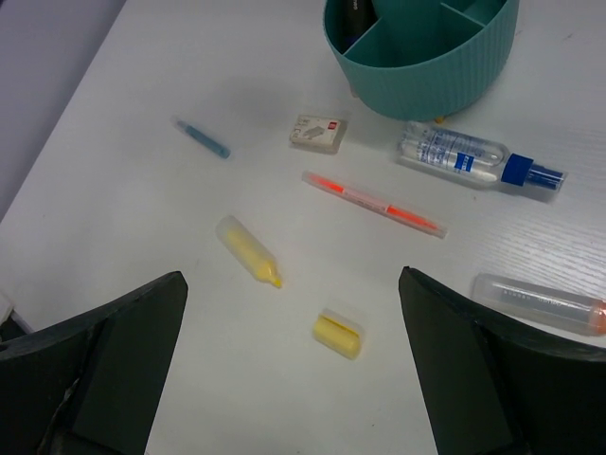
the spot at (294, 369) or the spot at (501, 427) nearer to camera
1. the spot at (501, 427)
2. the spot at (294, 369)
1
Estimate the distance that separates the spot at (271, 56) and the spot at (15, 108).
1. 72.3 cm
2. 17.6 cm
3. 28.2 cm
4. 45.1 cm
4
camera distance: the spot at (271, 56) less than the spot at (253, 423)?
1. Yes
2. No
2
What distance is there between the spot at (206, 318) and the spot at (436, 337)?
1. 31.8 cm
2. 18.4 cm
1
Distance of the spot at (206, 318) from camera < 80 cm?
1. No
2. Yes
2
